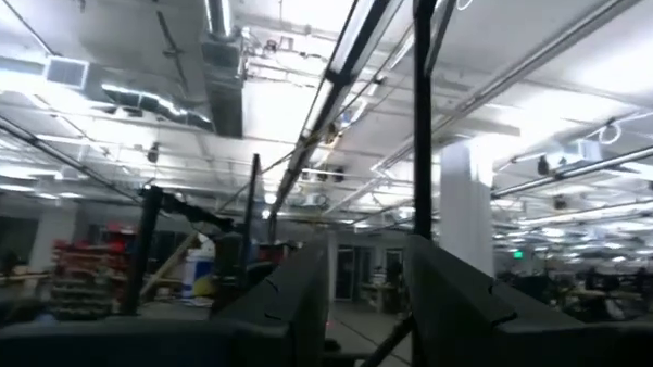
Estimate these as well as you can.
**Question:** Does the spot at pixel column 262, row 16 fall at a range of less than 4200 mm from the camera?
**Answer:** Yes.

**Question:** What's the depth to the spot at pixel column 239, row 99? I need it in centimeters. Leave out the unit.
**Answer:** 272.2

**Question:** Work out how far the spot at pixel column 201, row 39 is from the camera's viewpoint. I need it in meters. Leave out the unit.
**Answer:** 2.200

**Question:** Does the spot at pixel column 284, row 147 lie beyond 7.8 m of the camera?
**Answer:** No.

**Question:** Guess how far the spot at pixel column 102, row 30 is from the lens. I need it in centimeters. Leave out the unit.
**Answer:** 249.6

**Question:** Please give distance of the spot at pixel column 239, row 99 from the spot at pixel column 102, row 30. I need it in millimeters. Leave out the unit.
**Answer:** 1019

